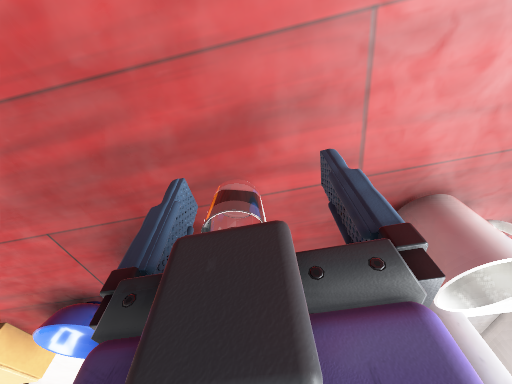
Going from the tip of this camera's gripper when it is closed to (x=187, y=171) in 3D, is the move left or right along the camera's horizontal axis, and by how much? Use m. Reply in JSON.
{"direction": "left", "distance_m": 0.068}

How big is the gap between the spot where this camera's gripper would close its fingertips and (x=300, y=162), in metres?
0.077

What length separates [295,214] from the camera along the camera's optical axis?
0.257 metres

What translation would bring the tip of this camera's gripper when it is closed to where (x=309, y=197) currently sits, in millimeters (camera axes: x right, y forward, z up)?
(61, 84, -14)

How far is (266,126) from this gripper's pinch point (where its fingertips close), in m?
0.062

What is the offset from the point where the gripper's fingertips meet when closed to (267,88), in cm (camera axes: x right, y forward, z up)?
(1.1, 1.7, 7.5)

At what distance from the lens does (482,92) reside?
18.2 centimetres

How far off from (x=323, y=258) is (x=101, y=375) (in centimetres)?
6.7

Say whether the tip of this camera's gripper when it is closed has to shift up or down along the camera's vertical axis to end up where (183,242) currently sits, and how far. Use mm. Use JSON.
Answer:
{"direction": "down", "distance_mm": 21}

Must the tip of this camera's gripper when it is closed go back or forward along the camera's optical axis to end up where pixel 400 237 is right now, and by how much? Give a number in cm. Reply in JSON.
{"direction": "back", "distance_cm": 7.9}

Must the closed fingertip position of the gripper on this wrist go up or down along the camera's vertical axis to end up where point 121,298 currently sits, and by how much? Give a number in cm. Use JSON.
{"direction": "down", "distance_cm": 4.4}

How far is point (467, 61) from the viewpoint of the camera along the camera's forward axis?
168 millimetres

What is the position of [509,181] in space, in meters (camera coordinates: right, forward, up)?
(0.277, 0.238, 0.011)

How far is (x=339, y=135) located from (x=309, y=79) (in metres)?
0.058

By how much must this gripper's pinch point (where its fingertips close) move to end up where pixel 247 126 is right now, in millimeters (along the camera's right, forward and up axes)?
(-6, 35, 50)

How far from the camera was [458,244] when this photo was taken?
0.192 m

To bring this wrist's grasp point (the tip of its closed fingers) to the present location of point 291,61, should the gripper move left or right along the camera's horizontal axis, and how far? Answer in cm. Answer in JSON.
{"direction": "right", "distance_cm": 2.8}

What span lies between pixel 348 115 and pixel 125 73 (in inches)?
7.23

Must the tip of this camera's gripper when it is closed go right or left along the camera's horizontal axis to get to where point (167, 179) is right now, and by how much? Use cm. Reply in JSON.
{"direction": "left", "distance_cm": 9.0}

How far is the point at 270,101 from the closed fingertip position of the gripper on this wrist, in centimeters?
7.2
